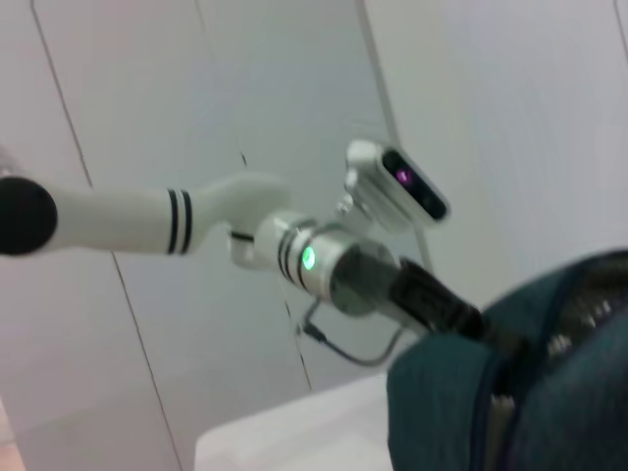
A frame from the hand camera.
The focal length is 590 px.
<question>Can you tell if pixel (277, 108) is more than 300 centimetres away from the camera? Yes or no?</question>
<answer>no</answer>
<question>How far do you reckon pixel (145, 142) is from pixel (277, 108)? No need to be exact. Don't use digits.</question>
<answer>thirty-two centimetres</answer>
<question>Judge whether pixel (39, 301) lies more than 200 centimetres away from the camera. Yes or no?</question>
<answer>no</answer>
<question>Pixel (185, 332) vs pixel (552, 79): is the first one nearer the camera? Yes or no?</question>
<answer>no</answer>
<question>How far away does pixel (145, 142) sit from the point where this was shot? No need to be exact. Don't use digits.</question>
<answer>one hundred forty centimetres</answer>
